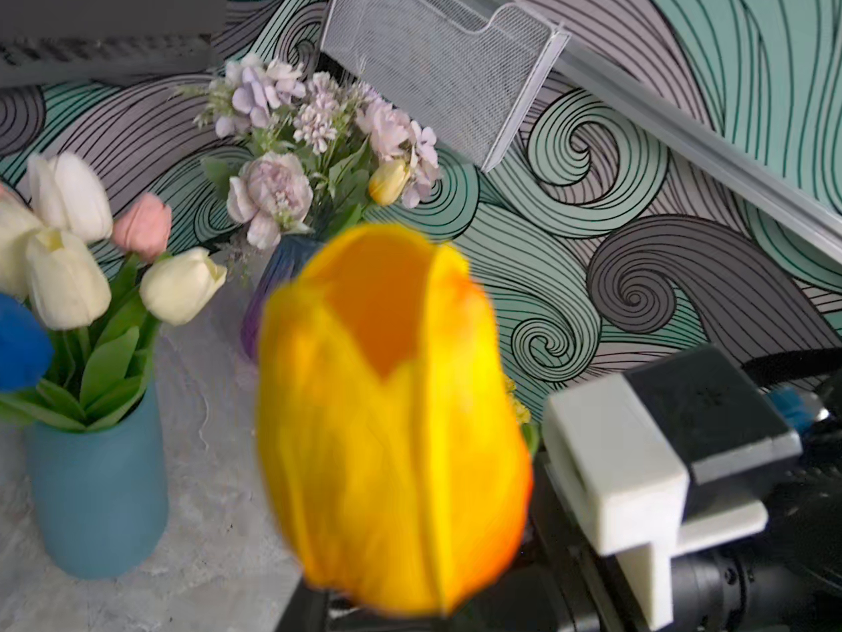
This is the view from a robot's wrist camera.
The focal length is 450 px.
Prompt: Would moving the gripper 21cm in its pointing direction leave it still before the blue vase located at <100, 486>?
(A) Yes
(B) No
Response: B

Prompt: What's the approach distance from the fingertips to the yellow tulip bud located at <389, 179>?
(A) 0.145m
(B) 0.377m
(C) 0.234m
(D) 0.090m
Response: B

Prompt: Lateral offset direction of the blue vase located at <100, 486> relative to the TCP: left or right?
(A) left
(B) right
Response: A

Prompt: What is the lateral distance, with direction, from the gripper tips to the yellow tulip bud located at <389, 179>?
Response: right by 0.010m

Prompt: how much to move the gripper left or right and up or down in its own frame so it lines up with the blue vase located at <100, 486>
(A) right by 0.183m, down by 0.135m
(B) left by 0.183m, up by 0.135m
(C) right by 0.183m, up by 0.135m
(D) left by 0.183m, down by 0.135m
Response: D

